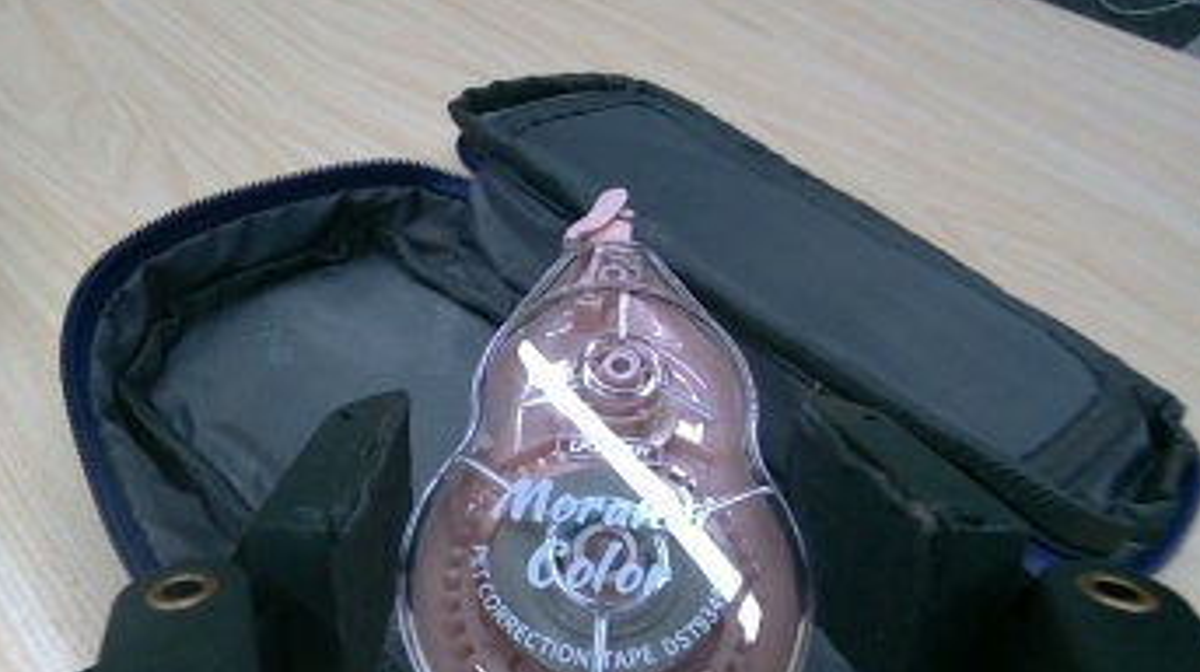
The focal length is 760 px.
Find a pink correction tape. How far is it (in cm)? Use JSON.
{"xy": [603, 582], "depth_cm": 7.7}
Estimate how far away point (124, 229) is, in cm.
26.2
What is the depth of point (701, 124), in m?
0.266
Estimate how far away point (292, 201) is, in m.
0.215
